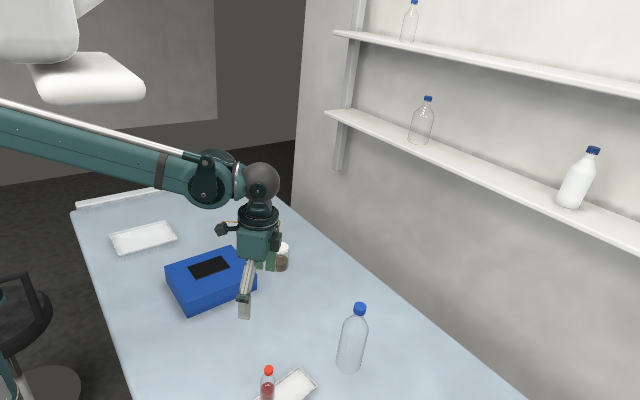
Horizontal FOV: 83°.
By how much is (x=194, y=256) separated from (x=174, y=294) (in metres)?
0.191

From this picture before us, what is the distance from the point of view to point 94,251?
5.741 feet

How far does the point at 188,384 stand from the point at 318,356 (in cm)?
46.5

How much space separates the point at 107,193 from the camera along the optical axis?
3833mm

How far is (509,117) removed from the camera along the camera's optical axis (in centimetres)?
179.6

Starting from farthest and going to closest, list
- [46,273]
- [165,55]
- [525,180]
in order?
[165,55]
[46,273]
[525,180]

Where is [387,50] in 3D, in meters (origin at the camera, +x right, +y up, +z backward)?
(0.428, 0.948, -2.282)

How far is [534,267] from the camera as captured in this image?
186.9cm

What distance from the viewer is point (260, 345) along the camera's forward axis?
1383mm

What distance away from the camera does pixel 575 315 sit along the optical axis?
176.6cm

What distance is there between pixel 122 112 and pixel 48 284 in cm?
351.6

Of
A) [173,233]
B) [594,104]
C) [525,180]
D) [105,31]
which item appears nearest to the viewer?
[594,104]

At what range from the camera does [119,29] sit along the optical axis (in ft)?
16.196

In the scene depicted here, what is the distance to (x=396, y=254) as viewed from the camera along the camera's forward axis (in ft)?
8.639

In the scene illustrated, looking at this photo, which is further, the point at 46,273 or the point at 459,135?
the point at 46,273

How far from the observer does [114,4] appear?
478.2 cm

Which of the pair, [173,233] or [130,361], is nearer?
[130,361]

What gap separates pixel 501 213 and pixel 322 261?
100.0 cm

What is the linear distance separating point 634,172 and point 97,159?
187.2cm

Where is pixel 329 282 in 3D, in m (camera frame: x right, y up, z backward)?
(0.046, -0.398, -1.734)

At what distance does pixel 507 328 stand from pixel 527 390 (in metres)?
0.368

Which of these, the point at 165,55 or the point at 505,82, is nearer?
the point at 505,82

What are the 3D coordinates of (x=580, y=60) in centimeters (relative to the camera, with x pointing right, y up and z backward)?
(110.0, 58.9, -152.0)
